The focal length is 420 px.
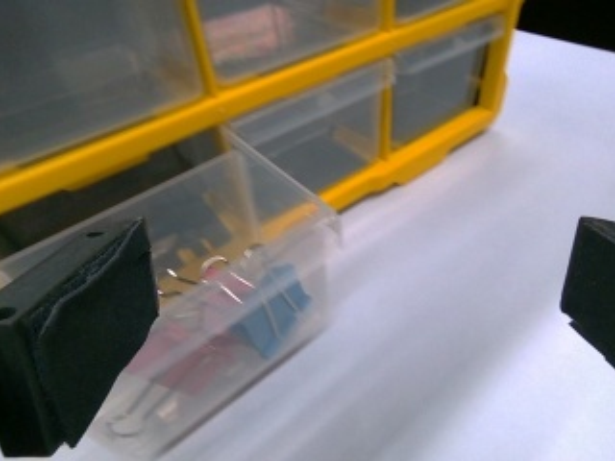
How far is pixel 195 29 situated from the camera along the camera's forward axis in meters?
0.189

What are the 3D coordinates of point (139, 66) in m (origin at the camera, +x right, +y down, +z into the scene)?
(-0.073, -0.072, 0.185)

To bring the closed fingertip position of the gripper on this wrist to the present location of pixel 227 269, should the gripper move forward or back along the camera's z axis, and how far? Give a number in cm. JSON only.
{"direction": "forward", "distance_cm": 4.2}

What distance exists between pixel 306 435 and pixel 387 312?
8.4 centimetres

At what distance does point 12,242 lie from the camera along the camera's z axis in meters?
0.195

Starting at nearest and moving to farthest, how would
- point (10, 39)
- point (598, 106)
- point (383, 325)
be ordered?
point (10, 39)
point (383, 325)
point (598, 106)

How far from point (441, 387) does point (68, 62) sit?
0.224m

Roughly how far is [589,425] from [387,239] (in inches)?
6.11

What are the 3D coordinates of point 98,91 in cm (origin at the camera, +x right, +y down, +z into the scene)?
(-8.8, -5.9, 18.1)

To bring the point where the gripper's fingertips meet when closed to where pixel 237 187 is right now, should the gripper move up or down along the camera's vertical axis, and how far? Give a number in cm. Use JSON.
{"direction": "up", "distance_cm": 2.5}

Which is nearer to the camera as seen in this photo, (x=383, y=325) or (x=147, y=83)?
(x=147, y=83)

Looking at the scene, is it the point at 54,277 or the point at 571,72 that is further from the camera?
the point at 571,72

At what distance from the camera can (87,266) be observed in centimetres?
7.6

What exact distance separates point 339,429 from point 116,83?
0.189 m

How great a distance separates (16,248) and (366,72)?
208 millimetres

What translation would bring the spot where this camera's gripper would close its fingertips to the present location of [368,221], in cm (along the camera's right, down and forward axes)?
(2.9, -0.8, 19.6)

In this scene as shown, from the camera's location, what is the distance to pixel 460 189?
1.063 feet

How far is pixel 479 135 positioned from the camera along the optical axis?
377 millimetres

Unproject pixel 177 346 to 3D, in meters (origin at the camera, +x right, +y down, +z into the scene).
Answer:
(-0.049, 0.045, 0.163)

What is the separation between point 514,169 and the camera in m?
0.335

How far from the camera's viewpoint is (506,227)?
11.38 inches

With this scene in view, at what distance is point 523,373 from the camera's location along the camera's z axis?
0.211 metres

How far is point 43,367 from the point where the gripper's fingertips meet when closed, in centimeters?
7.5

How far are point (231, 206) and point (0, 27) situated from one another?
11.7 centimetres

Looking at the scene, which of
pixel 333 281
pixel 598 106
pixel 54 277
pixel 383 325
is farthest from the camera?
pixel 598 106

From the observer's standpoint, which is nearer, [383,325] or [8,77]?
[8,77]

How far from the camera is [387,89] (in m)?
0.281
